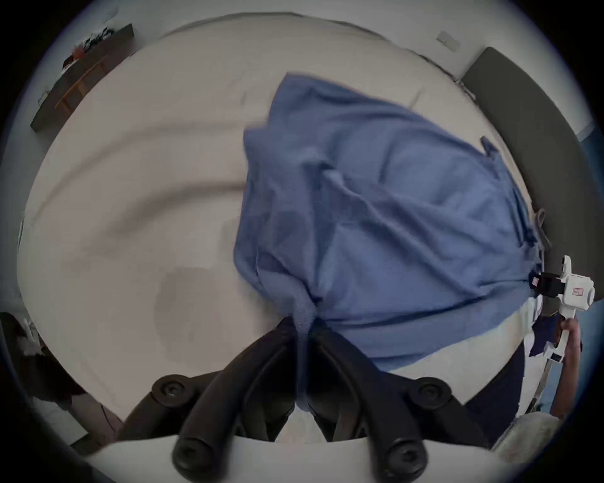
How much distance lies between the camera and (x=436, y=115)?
22.6 cm

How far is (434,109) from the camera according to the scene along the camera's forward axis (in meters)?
0.231

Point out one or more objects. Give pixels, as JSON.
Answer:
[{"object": "shirt", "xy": [375, 212]}]
